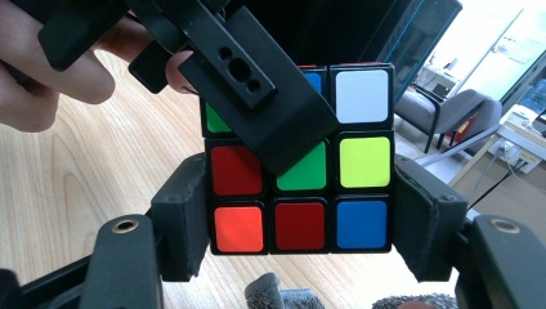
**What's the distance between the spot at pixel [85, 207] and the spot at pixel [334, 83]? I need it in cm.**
19.3 centimeters

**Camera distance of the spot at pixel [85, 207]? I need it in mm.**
190 millimeters

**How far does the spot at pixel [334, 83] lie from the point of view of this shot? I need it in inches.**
3.0 inches

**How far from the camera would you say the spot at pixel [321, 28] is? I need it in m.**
1.394 meters

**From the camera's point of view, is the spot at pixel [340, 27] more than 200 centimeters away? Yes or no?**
No

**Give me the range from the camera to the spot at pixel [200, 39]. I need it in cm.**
6.3 centimeters

